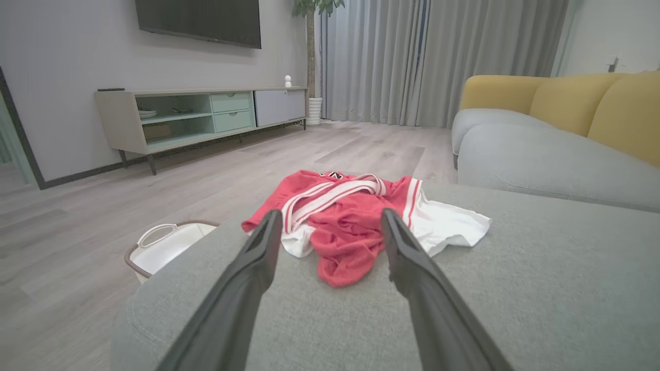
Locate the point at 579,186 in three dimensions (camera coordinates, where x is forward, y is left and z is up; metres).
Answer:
(0.571, -0.589, 0.024)

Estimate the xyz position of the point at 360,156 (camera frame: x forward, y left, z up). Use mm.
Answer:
(2097, -248, 333)

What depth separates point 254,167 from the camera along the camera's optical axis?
1.780m

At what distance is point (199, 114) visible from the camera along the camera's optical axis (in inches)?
71.78

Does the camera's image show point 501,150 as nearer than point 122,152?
Yes

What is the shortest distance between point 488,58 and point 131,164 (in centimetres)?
392.7

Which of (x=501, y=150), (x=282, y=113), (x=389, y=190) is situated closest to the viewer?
(x=389, y=190)

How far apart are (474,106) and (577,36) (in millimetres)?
1136

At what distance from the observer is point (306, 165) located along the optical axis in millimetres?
1836

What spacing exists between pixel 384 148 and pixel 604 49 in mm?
1836

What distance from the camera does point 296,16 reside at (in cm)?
314.2

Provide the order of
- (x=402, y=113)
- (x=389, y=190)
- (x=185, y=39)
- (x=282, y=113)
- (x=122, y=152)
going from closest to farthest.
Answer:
(x=389, y=190), (x=122, y=152), (x=185, y=39), (x=282, y=113), (x=402, y=113)

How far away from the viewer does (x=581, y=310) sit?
0.680 ft

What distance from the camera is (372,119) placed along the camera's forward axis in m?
3.896

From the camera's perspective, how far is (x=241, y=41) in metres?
2.320

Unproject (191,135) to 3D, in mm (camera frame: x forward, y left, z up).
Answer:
(1905, 1062, 464)

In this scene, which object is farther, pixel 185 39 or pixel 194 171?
pixel 185 39

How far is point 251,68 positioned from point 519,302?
9.818 feet

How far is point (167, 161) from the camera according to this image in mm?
1858

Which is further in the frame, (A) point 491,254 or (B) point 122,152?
(B) point 122,152

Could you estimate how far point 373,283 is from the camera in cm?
24.8

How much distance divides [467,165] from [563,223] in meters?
0.789

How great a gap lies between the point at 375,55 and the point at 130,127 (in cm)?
321.7
